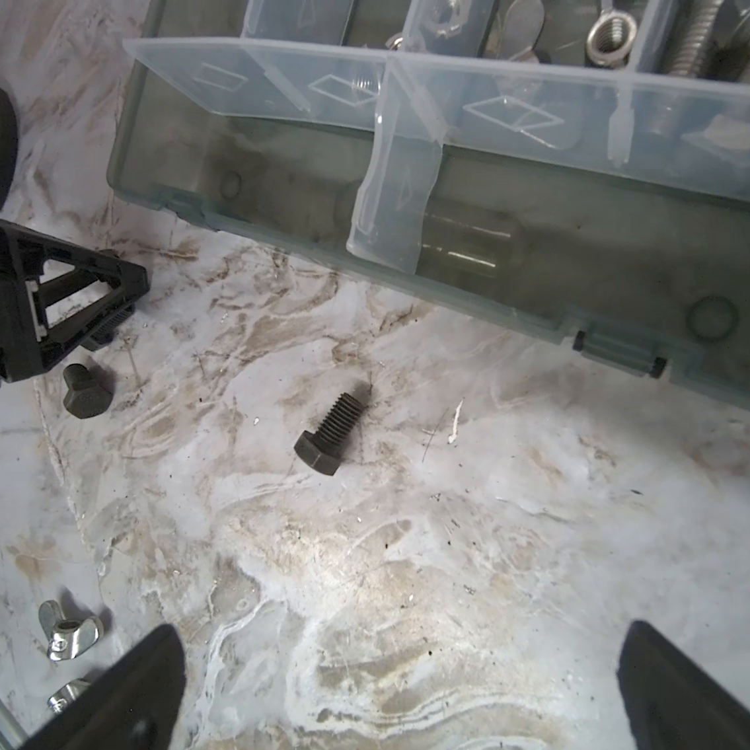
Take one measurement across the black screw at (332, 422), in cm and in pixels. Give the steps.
True size ≈ 3.5 cm
Edge pixels: (311, 466), (347, 393)
Size in pixels = √((347 - 311)² + (466 - 393)²) = 81 px
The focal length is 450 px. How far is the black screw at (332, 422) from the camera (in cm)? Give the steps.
Distance from the camera = focal length · true size / size in pixels = 450 · 3.5 / 81 = 19.4 cm
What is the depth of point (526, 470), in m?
0.182
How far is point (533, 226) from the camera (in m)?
0.183
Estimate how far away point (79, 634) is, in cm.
27.4
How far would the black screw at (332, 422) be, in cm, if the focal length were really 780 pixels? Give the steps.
Distance from the camera = focal length · true size / size in pixels = 780 · 3.5 / 81 = 33.7 cm
